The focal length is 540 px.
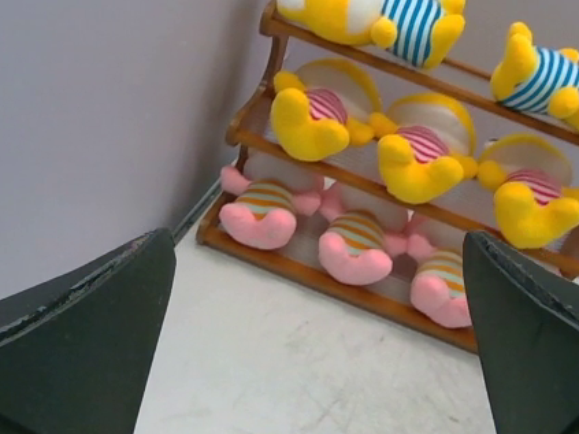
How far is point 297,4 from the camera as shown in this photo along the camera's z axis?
57.2 cm

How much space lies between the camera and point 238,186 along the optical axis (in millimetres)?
712

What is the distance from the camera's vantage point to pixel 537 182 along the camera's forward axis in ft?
1.961

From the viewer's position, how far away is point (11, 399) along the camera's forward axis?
0.082 meters

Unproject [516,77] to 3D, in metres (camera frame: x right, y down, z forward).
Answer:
(0.235, -0.144, 0.529)

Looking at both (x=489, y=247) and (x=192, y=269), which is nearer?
(x=489, y=247)

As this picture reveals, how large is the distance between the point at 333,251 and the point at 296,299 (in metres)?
0.088

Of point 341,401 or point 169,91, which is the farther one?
point 341,401

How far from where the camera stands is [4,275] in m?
0.427

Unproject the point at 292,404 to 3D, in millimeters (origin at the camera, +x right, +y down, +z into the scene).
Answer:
(4, 197, 584)

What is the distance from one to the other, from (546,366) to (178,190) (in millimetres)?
650

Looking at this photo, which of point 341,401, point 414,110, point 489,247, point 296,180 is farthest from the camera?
point 296,180

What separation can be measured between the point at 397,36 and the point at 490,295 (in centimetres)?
48.8

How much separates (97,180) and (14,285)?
0.111 meters

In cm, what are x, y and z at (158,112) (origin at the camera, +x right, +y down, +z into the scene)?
(-13.3, -10.6, 55.5)

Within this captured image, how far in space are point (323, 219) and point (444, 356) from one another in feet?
0.756

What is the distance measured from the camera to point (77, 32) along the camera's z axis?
1.249 ft

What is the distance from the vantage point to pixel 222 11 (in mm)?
599

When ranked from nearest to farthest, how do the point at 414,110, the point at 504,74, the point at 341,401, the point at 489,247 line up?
1. the point at 489,247
2. the point at 504,74
3. the point at 341,401
4. the point at 414,110

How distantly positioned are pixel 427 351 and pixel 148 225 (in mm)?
377

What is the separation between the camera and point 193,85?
24.10 inches

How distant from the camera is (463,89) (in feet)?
1.900
